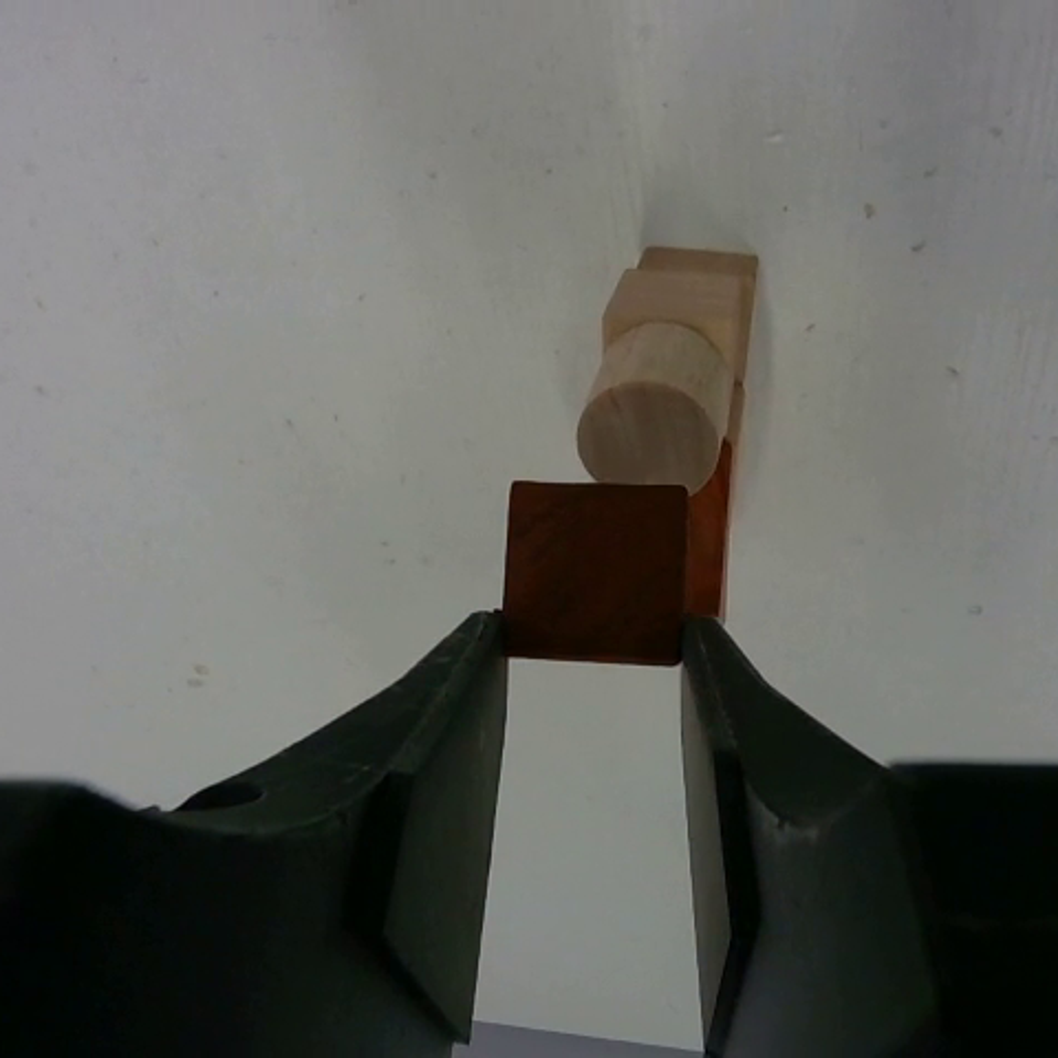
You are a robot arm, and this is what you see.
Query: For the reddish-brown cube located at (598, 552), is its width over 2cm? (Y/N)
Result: Y
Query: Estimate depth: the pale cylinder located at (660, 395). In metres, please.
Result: 0.171m
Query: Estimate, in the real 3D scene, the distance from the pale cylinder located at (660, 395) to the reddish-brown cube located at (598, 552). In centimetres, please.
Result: 4.0cm
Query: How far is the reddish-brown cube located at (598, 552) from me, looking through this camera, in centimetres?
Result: 14.9cm
